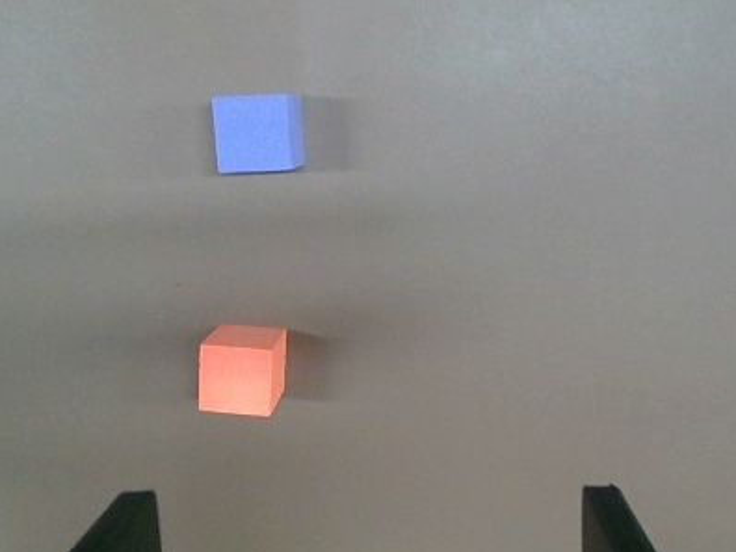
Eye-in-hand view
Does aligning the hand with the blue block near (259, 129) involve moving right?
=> No
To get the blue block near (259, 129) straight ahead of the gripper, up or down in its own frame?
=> Up
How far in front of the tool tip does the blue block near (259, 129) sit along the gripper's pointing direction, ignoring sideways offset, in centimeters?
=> 41.7 centimeters
